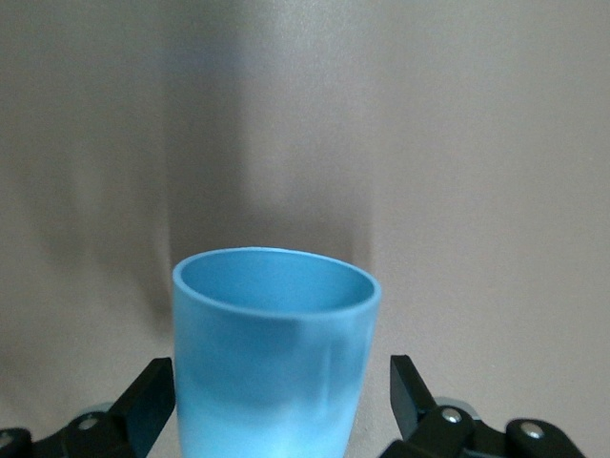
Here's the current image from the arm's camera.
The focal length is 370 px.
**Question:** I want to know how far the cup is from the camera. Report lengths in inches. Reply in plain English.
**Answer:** Maybe 4.2 inches.

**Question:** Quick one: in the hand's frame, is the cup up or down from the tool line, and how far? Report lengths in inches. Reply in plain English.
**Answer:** Should be 1.5 inches up.

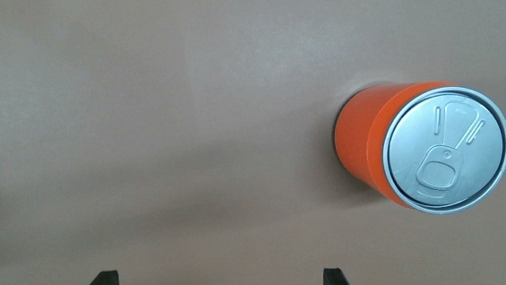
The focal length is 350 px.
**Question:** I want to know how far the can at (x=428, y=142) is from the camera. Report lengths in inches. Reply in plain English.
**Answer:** Maybe 17.2 inches.

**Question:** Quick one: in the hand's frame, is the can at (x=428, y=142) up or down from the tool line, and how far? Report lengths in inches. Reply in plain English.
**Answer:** Should be 1.4 inches up.

